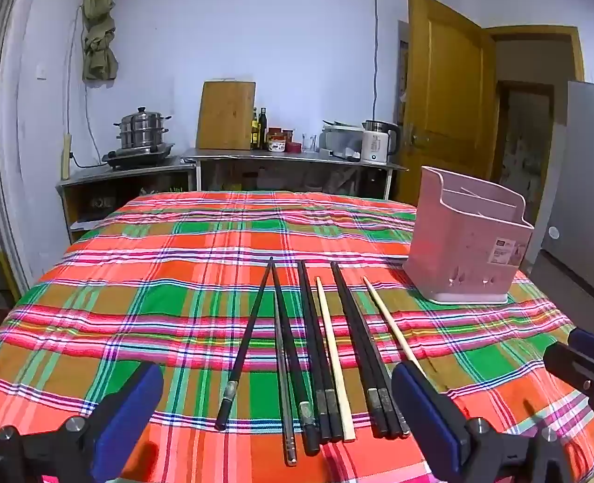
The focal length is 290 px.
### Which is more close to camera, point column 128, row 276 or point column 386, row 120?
Point column 128, row 276

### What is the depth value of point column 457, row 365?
20.5 cm

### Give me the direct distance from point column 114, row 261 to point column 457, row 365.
39.6 cm

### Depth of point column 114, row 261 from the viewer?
31.1 cm

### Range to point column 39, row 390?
12.6 cm

